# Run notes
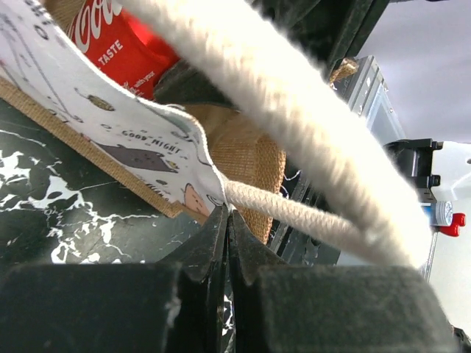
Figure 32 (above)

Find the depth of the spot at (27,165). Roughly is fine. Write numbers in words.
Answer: Twenty-one centimetres
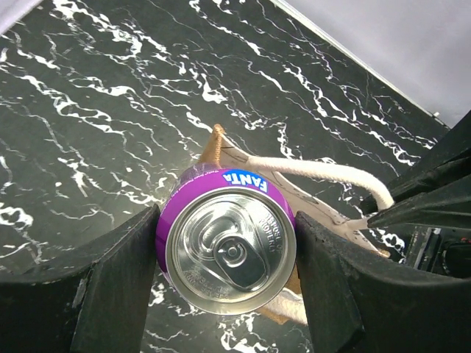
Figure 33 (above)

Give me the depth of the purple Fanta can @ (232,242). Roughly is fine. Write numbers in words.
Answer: Twelve centimetres
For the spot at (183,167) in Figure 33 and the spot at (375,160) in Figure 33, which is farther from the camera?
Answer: The spot at (375,160) in Figure 33
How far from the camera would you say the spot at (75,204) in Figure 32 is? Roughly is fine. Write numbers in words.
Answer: Twenty-three centimetres
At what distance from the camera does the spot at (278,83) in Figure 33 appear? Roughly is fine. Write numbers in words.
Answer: Forty-nine centimetres
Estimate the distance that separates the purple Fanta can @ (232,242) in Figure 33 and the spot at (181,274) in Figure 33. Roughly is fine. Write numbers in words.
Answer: Two centimetres
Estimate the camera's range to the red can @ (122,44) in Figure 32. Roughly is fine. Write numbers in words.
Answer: Thirteen centimetres
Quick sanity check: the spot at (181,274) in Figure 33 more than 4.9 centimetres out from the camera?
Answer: Yes
